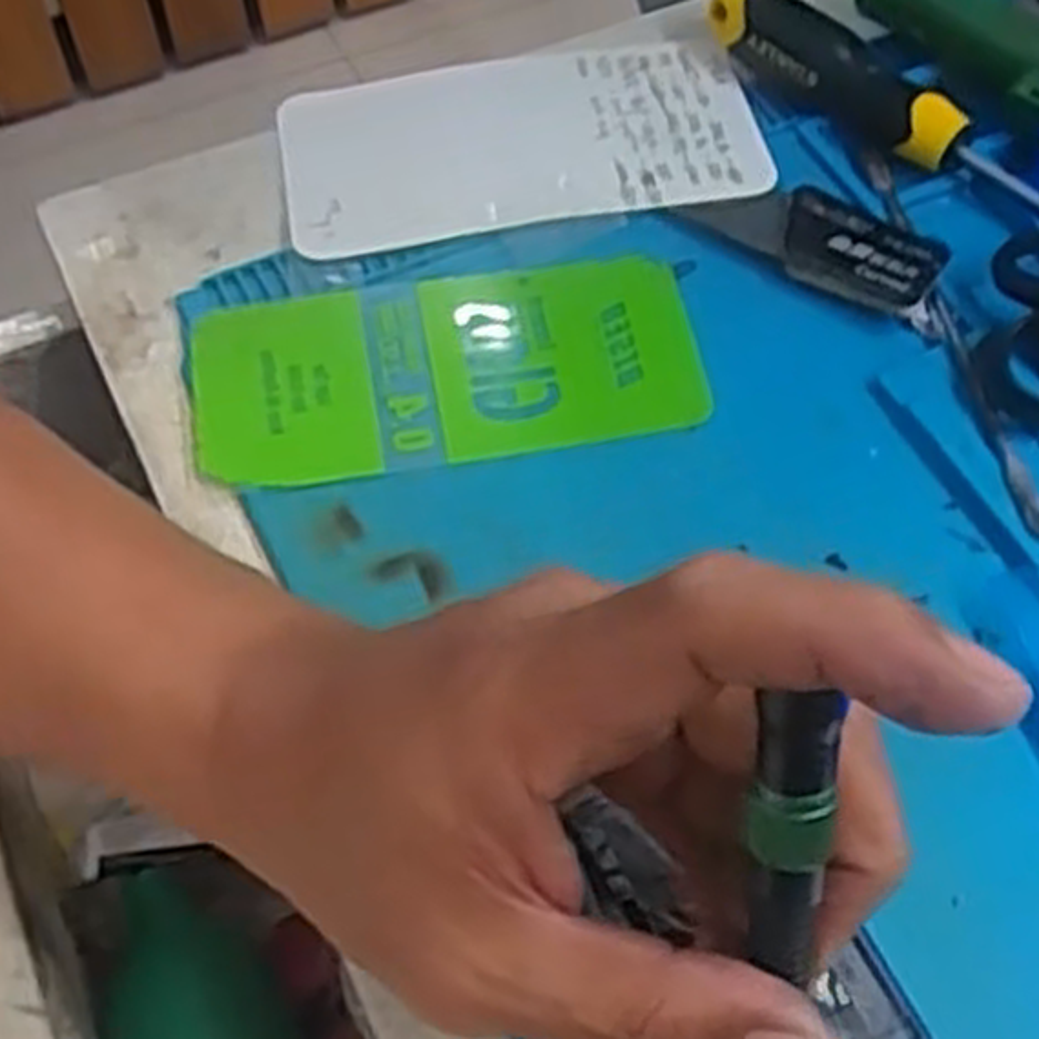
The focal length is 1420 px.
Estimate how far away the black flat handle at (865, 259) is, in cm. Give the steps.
Opposite edges: (785, 226), (933, 290)
True span ≈ 5.2 cm
Span in the image = sqrt((933 - 785)^2 + (290 - 226)^2) = 161 px
Distance from the camera = focal length * true span / span in the image = 1420 * 5.2 / 161 = 45.9 cm
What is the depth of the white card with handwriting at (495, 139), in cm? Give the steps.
Opposite edges: (283, 180), (750, 107)
True span ≈ 16.3 cm
Span in the image = sqrt((750 - 283)^2 + (180 - 107)^2) = 473 px
Distance from the camera = focal length * true span / span in the image = 1420 * 16.3 / 473 = 48.9 cm
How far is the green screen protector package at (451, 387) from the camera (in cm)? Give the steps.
Opposite edges: (190, 407), (694, 333)
True span ≈ 15.7 cm
Span in the image = sqrt((694 - 190)^2 + (407 - 333)^2) = 509 px
Distance from the camera = focal length * true span / span in the image = 1420 * 15.7 / 509 = 43.8 cm
